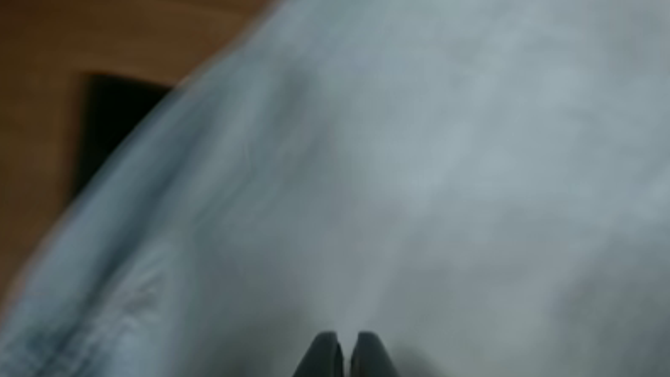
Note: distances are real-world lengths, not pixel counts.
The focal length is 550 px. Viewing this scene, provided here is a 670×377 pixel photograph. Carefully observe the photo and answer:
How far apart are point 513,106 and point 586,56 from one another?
0.108ft

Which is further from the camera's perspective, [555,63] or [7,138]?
[7,138]

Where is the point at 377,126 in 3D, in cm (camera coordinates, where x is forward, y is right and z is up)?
(19.0, 1.5, 2.2)

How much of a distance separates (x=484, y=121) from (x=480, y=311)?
6.3cm

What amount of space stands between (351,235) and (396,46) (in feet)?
0.241

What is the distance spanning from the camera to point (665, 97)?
7.01 inches

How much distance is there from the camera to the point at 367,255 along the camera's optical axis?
0.173m

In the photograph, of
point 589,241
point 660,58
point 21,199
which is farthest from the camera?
point 21,199

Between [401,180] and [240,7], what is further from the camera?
[240,7]

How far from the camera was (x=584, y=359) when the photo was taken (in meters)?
0.153

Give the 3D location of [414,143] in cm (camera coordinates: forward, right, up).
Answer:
(18.5, 2.7, 1.5)

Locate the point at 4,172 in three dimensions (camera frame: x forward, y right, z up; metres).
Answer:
(0.225, -0.133, 0.007)

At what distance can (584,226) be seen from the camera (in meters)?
0.166

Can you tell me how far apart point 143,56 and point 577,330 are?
0.193 metres

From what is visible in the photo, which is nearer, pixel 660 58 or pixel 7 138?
pixel 660 58

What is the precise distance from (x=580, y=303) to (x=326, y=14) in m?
0.136

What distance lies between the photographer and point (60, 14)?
25.0 cm

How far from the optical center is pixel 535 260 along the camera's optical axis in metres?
0.165

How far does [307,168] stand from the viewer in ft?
0.614

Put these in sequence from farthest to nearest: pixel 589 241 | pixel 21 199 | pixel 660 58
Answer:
pixel 21 199, pixel 660 58, pixel 589 241

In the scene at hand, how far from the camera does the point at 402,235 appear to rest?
0.174 meters

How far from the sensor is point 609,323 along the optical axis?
0.155 metres

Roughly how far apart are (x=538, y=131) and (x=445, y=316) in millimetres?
69
